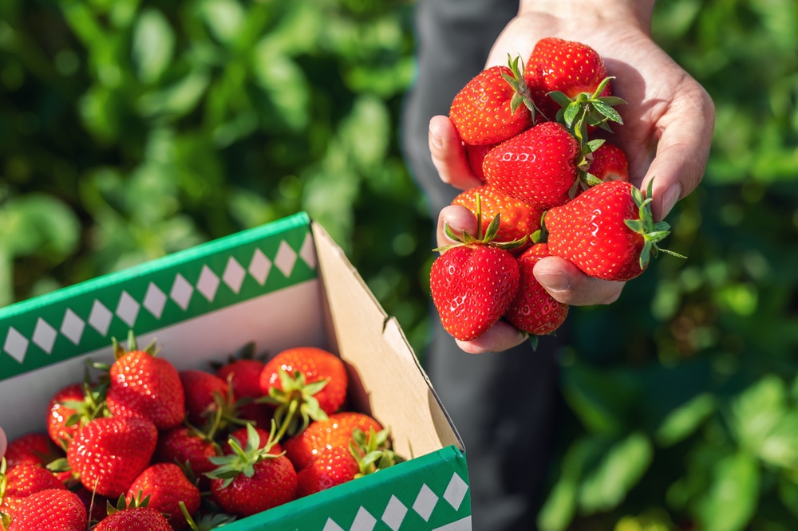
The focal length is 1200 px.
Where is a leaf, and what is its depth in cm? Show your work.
Position in the image: (616, 473)
Opposite edges: (582, 509), (648, 438)
Span in the image = √((648 − 582)² + (509 − 438)²) = 97 px
Actual span ≈ 5.7 cm
Depth = focal length × actual span / span in the image = 1200 × 5.7 / 97 = 70.5 cm
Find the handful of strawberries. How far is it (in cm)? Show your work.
Position in the image: (540, 193)
Opposite edges: (514, 324), (571, 42)
Span in the image = √((571 − 514)² + (324 − 42)²) = 288 px
Actual span ≈ 11.8 cm
Depth = focal length × actual span / span in the image = 1200 × 11.8 / 288 = 49.2 cm
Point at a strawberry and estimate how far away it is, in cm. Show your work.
Position in the image: (607, 230)
Opposite edges: (545, 230), (668, 232)
Span in the image = √((668 − 545)² + (232 − 230)²) = 123 px
Actual span ≈ 4.7 cm
Depth = focal length × actual span / span in the image = 1200 × 4.7 / 123 = 45.9 cm
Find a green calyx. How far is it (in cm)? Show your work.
Position in the image: (479, 235)
Opposite edges: (446, 234), (527, 236)
Span in the image = √((527 − 446)² + (236 − 234)²) = 81 px
Actual span ≈ 3.3 cm
Depth = focal length × actual span / span in the image = 1200 × 3.3 / 81 = 48.9 cm
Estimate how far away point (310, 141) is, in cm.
83.4
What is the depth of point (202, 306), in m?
0.550
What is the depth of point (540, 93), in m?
0.520
